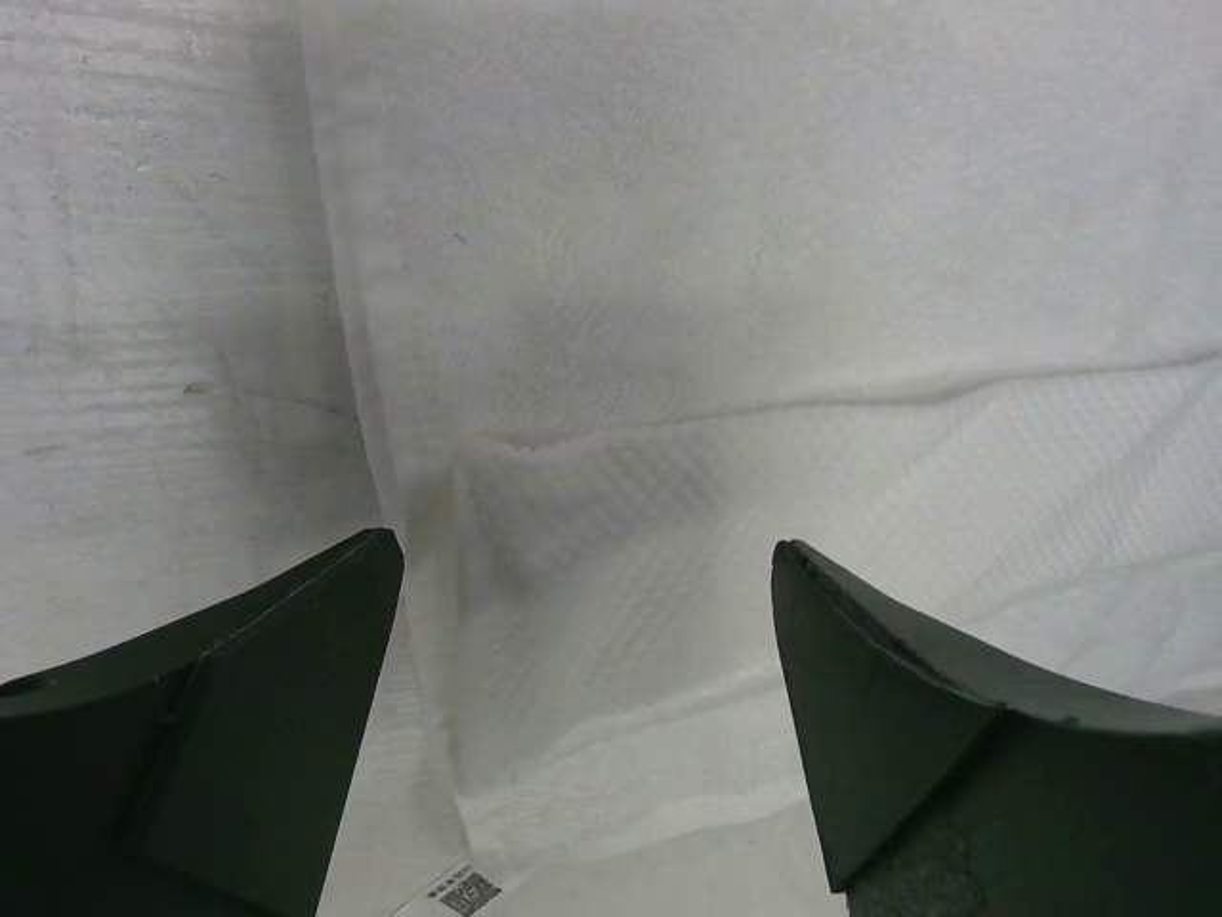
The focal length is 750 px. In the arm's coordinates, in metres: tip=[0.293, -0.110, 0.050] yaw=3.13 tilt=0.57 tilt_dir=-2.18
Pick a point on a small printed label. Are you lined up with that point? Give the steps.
Small printed label: at (461, 889)
Spot straight below the gripper: (540, 482)
Gap right in the image ≈ -0.030 m
Gap up in the image ≈ -0.142 m
Image right, in the arm's axes = (cos(yaw), sin(yaw)) = (cos(3.13), sin(3.13)) = (-1.000, 0.012)
Image up, in the arm's axes = (-sin(yaw), cos(yaw)) = (-0.012, -1.000)
Move = gap right * image right + gap up * image up = -0.030 * (-1.000, 0.012) + (-0.142) * (-0.012, -1.000) = (0.032, 0.142) m
Target = tip + move = (0.293, -0.110) + (0.032, 0.142) = (0.325, 0.032) m
Distance to move = sqrt(0.032^2 + 0.142^2) = 0.146 m
Lined up (within 0.02 m)? 0.146 >= 0.02, so no
